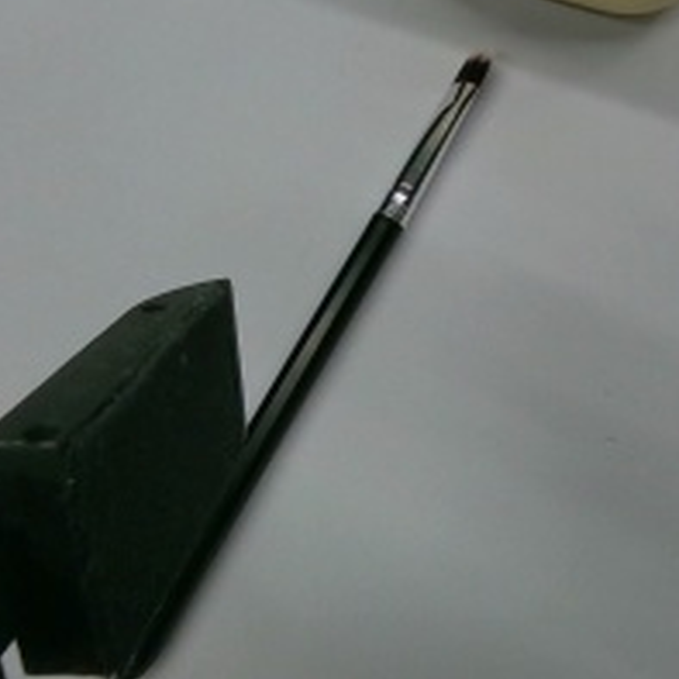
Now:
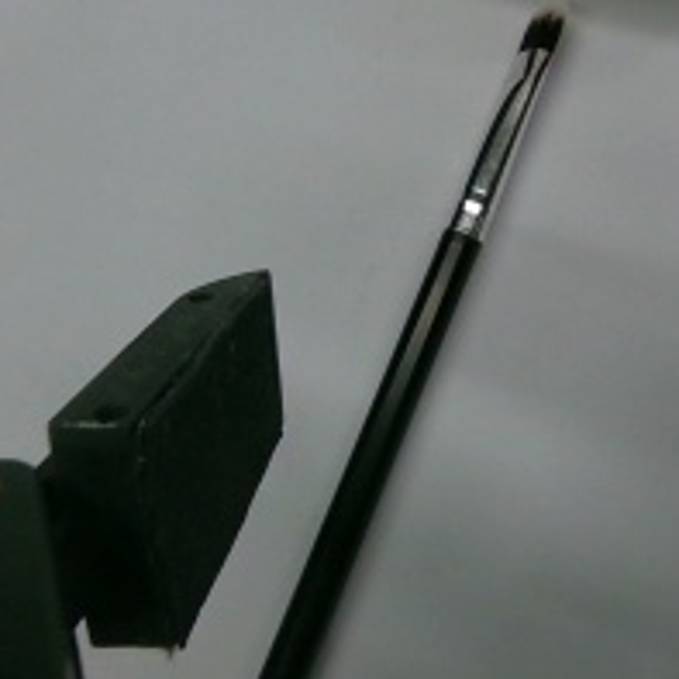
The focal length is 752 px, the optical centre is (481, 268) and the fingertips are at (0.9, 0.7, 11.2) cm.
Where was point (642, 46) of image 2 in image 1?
[556, 91]
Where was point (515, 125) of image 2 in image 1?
[441, 141]
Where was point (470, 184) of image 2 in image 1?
[398, 183]
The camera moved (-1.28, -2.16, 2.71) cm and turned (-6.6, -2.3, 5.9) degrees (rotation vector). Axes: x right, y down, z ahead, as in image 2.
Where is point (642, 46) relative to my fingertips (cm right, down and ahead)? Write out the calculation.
Same point in image 1: (556, 91)
Lens distortion: small
Without the rotation = (556, 91) rotated by (6.6, 2.3, -5.9) degrees = (566, -13)
Shift in x = 566 - 642 = -76 px
Pixels from centre = 566 - 481 = 85 px
Depth = (focal length * move right - pixels from centre * move ahead) / shift = (752 * (-1.28) - 85 * 2.71) / (-76) = (-962.56 - 230.35) / (-76) = -1192.91 / (-76) = 15.7 cm
Right of the camera = (x - centre x) * depth / focal length = (642 - 481) * 15.7 / 752 = 3.4 cm
Down from the camera = (y - centre y) * depth / focal length = (46 - 268) * 15.7 / 752 = -4.6 cm
From the fingertips = (right, down, depth) - fingertips = (3.4, -4.6, 15.7) - (0.9, 0.7, 11.2) = (2.5, -5.3, 4.5) cm
Between the fingers? no
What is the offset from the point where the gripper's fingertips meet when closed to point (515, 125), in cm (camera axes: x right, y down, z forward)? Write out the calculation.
Same point in image 1: (441, 141)
Lens distortion: small
Without the rotation = (441, 141) rotated by (6.6, 2.3, -5.9) degrees = (453, 54)
Shift in y = 54 - 125 = -71 px
Pixels from centre = 54 - 268 = -214 px
Depth = (focal length * move down - pixels from centre * move ahead) / shift = (752 * (-2.16) - (-214) * 2.71) / (-71) = (-1624.32 - (-579.94)) / (-71) = -1044.38 / (-71) = 14.7 cm
Right of the camera = (x - centre x) * depth / focal length = (515 - 481) * 14.7 / 752 = 0.7 cm
Down from the camera = (y - centre y) * depth / focal length = (125 - 268) * 14.7 / 752 = -2.8 cm
From the fingertips = (right, down, depth) - fingertips = (0.7, -2.8, 14.7) - (0.9, 0.7, 11.2) = (-0.2, -3.5, 3.5) cm
Between the fingers? no
